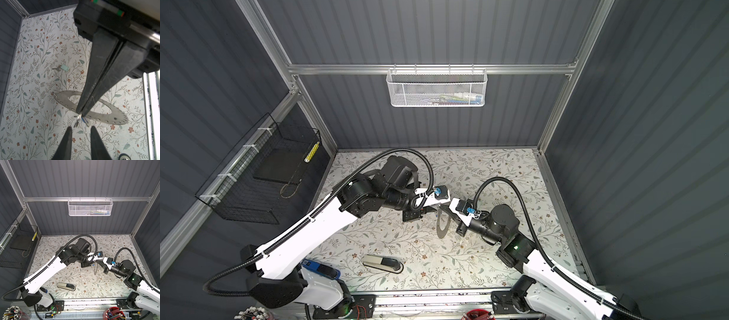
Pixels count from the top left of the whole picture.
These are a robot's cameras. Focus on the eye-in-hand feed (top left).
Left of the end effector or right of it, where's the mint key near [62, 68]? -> left
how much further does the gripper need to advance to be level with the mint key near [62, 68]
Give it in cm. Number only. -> 38
